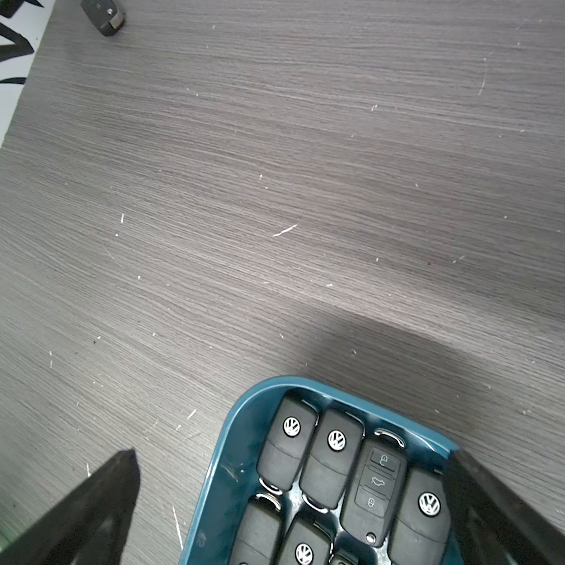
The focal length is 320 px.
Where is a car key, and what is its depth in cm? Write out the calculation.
Pixel: (340, 430)
Edges: (315, 501), (346, 415)
Apparent span = √((346 − 315)² + (501 − 415)²) = 91 px
Real span ≈ 5.9 cm
Distance = focal length × real span / apparent span = 320 × 5.9 / 91 = 20.7 cm
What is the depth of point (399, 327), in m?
0.242
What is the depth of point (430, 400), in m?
0.229
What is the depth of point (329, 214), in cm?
27.3
